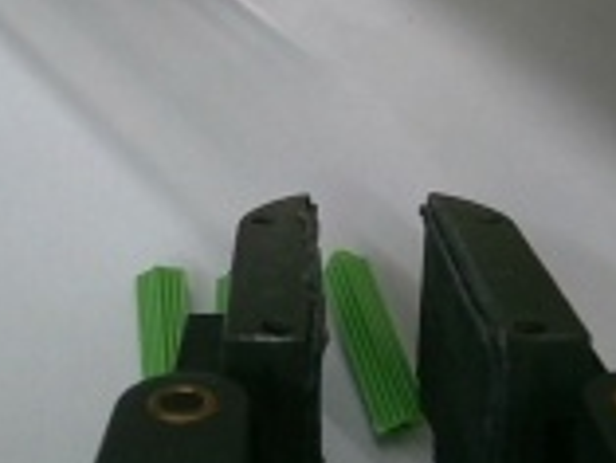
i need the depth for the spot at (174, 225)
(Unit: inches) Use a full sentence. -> Looking through the camera, the spot at (174, 225) is about 4.9 inches away.
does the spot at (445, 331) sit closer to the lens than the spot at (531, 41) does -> Yes
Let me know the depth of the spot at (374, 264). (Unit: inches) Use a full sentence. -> From the look of it, the spot at (374, 264) is 4.7 inches from the camera.
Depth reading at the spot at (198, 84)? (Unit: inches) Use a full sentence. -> From the viewpoint of this photo, the spot at (198, 84) is 5.3 inches away.
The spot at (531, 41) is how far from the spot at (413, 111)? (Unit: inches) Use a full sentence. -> distance from the spot at (413, 111) to the spot at (531, 41) is roughly 0.9 inches
